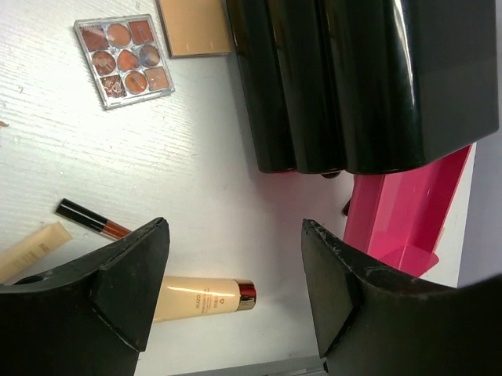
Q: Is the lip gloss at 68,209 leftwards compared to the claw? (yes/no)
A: yes
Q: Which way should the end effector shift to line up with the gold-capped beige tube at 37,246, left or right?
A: left
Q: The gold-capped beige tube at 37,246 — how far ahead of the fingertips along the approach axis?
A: 3.1 centimetres
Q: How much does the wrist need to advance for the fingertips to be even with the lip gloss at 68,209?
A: 6.4 centimetres
